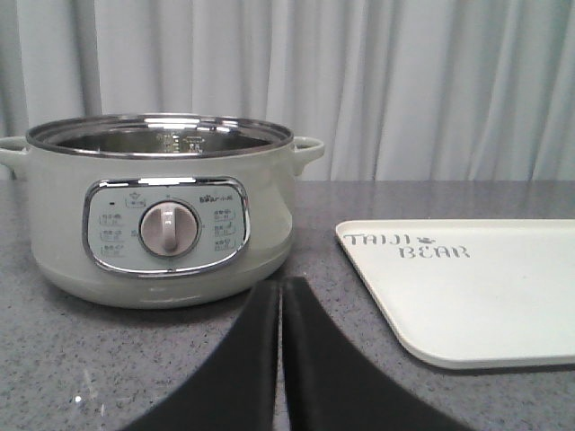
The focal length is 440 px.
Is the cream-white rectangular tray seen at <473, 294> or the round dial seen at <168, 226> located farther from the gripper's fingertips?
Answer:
the cream-white rectangular tray
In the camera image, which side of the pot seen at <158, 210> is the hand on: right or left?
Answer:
right
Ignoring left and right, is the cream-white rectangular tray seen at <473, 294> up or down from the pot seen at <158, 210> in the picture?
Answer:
down
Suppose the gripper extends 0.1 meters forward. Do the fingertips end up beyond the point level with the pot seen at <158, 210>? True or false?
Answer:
false
